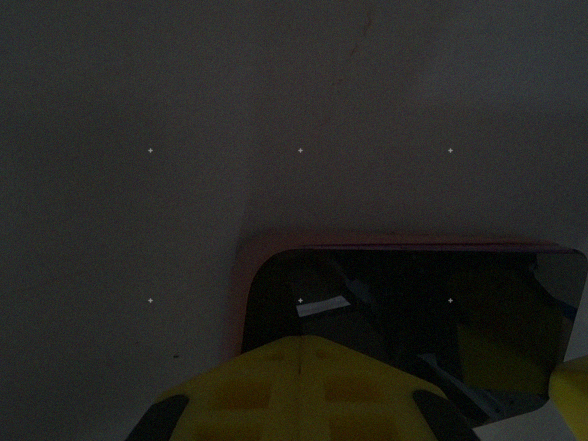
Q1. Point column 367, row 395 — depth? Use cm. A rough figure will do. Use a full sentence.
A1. Measured from the camera, point column 367, row 395 is 7 cm away.

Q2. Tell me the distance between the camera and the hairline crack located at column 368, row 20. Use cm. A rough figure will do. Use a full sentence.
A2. The z-distance from the camera to the hairline crack located at column 368, row 20 is 10 cm.

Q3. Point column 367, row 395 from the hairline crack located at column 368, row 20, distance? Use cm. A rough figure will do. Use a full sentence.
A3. The distance from point column 367, row 395 to the hairline crack located at column 368, row 20 is 9 cm.

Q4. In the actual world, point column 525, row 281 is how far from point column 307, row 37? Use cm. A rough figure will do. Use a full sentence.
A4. From point column 525, row 281 to point column 307, row 37 it is 11 cm.

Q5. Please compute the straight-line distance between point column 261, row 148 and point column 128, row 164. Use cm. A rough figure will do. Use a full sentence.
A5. Measured in 3D, the distance from point column 261, row 148 to point column 128, row 164 is 3 cm.

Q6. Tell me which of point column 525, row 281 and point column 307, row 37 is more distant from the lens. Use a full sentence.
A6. Ranking point column 525, row 281 and point column 307, row 37 by depth, the farther comes out as point column 525, row 281.

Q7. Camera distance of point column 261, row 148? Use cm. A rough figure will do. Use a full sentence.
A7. In this image, the depth of point column 261, row 148 is roughly 9 cm.

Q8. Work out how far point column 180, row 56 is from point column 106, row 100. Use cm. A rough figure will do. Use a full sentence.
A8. Going straight from point column 180, row 56 to point column 106, row 100 covers 2 cm.

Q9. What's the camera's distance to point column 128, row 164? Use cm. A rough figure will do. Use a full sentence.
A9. The distance from the camera to point column 128, row 164 comes out to 8 cm.

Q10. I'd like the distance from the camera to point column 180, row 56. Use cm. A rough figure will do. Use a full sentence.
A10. The estimated depth of point column 180, row 56 from the camera is 8 cm.

